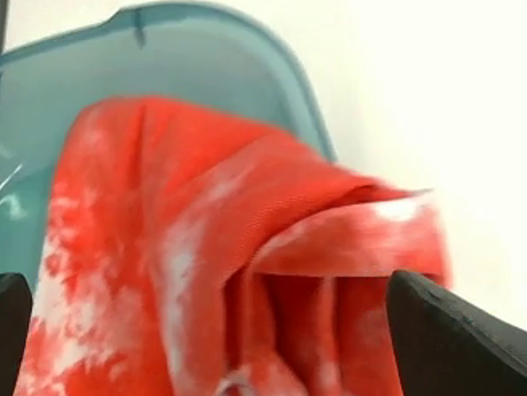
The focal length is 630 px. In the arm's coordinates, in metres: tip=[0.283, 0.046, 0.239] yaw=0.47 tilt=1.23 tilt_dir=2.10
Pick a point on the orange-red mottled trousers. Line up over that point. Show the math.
Orange-red mottled trousers: pixel (208, 351)
Going straight down, the gripper lands at: (241, 337)
Gap right in the image ~ -0.010 m
Gap up in the image ~ -0.005 m
Image right, in the arm's axes = (cos(yaw), sin(yaw)) = (cos(0.47), sin(0.47)) = (0.892, 0.453)
Image up, in the arm's axes = (-sin(yaw), cos(yaw)) = (-0.453, 0.892)
Move = gap right * image right + gap up * image up = -0.010 * (0.892, 0.453) + (-0.005) * (-0.453, 0.892) = (-0.007, -0.009) m
New position = tip + move = (0.283, 0.046) + (-0.007, -0.009) = (0.276, 0.037) m
Distance to move = sqrt((-0.007)**2 + (-0.009)**2) = 0.011 m
Lined up to begin with (within 0.02 m)? 0.011 < 0.02, so yes
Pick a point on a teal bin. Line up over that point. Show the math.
Teal bin: pixel (145, 24)
Going straight down, the gripper lands at: (241, 337)
Gap right in the image ~ -0.056 m
Gap up in the image ~ 0.177 m
Image right, in the arm's axes = (cos(yaw), sin(yaw)) = (cos(0.47), sin(0.47)) = (0.892, 0.453)
Image up, in the arm's axes = (-sin(yaw), cos(yaw)) = (-0.453, 0.892)
Move = gap right * image right + gap up * image up = -0.056 * (0.892, 0.453) + 0.177 * (-0.453, 0.892) = (-0.130, 0.133) m
New position = tip + move = (0.283, 0.046) + (-0.130, 0.133) = (0.153, 0.179) m
Distance to move = sqrt((-0.130)**2 + 0.133**2) = 0.186 m
Lined up to begin with (within 0.02 m)? 0.186 >= 0.02, so no
